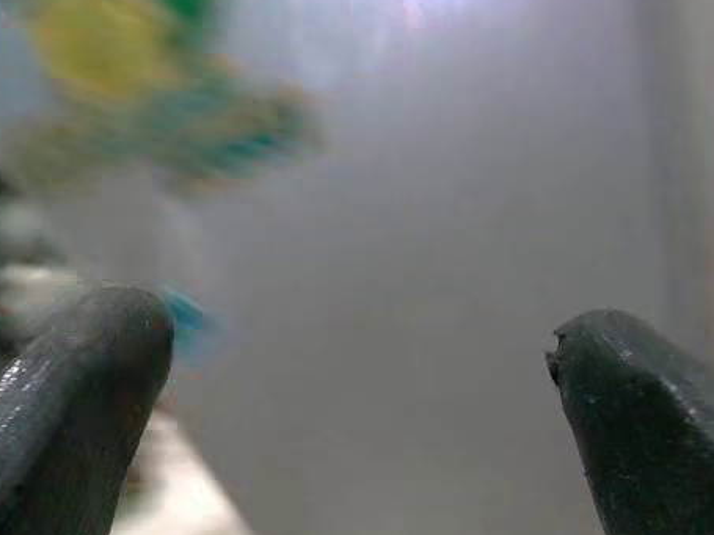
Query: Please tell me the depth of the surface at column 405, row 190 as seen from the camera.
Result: Roughly 440 mm from the viewpoint.
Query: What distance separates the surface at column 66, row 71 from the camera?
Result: 373 mm from the camera.
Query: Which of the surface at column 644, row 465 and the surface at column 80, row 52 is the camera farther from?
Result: The surface at column 80, row 52 is more distant.
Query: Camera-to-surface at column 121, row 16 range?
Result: Roughly 363 mm.
